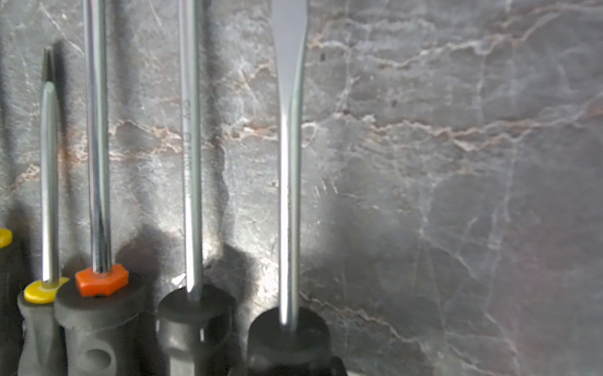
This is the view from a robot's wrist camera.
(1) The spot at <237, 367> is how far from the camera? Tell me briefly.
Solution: Maybe 9.3 cm.
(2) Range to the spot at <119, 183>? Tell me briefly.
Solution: 11.0 cm, roughly.
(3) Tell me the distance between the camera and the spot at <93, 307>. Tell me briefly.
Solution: Roughly 9.5 cm.
